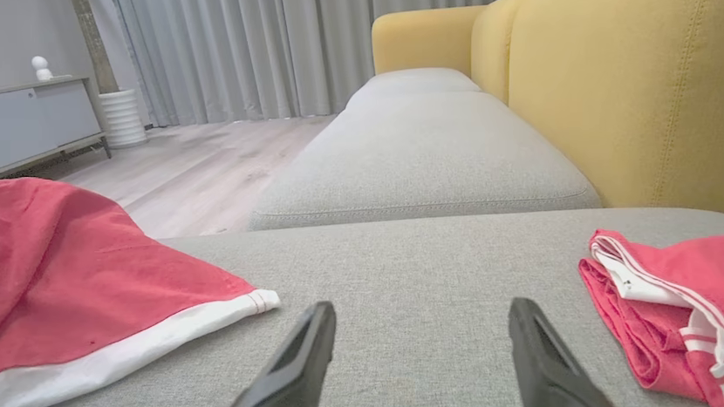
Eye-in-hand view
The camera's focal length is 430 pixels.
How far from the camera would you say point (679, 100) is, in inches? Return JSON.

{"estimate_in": 20.0}

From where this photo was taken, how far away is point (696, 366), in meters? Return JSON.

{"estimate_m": 0.189}

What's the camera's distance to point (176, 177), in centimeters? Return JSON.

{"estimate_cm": 234.5}

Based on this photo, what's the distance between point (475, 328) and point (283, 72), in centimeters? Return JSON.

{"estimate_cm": 372.5}

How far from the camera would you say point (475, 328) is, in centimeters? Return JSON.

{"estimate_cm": 25.8}

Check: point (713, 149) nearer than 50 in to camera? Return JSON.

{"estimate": true}

